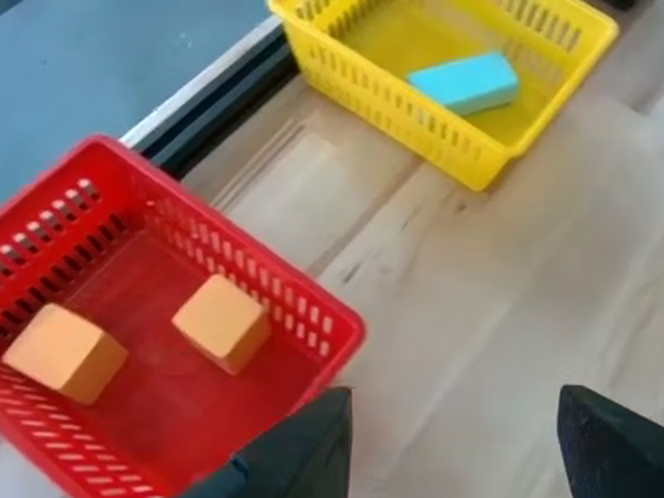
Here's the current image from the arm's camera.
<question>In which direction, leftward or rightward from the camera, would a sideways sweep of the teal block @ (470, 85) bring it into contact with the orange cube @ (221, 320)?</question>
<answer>leftward</answer>
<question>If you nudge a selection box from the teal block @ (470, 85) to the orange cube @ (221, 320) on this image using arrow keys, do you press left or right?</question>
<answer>left</answer>
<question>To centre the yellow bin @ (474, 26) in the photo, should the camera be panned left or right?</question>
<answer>right</answer>
